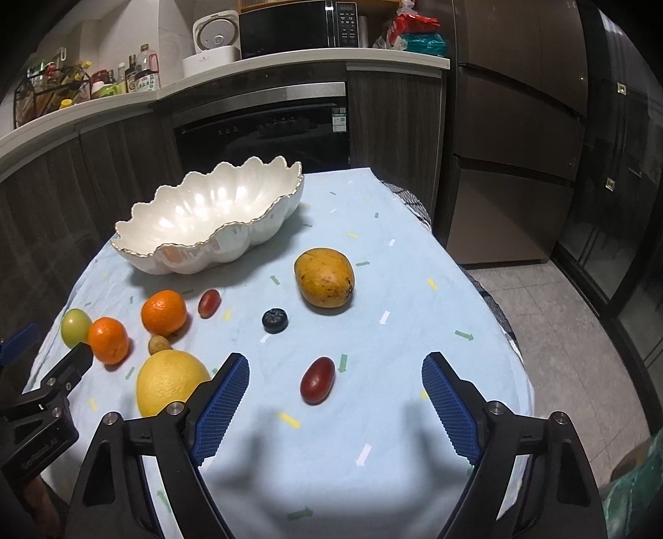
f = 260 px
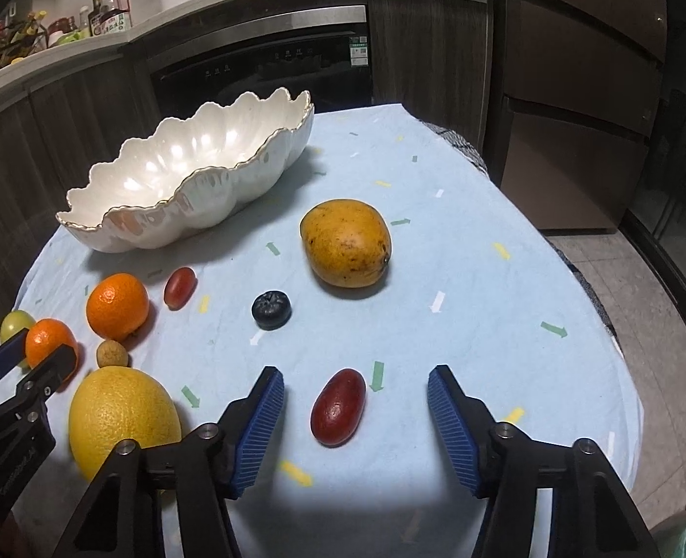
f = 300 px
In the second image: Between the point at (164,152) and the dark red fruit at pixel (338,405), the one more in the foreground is the dark red fruit at pixel (338,405).
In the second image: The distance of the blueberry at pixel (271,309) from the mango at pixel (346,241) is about 5 centimetres.
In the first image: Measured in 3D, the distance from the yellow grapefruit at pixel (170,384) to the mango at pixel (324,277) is 14 centimetres.
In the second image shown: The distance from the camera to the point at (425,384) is 12 centimetres.
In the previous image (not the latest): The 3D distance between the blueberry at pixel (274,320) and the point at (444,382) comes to 14 centimetres.
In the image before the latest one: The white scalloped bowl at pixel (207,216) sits 38 centimetres from the camera.
